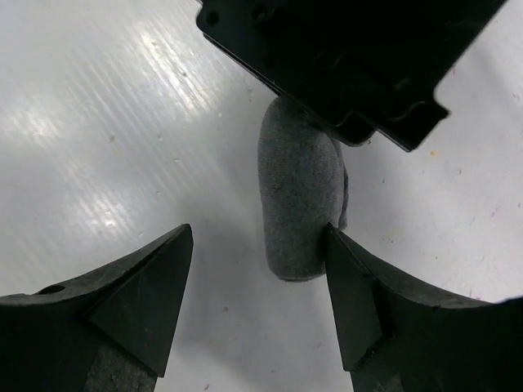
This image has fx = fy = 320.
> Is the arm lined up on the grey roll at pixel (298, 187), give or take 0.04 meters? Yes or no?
Yes.
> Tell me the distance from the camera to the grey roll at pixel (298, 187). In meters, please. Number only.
0.139
